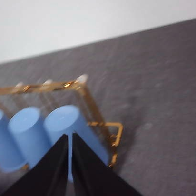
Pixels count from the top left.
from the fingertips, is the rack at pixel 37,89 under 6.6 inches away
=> No.
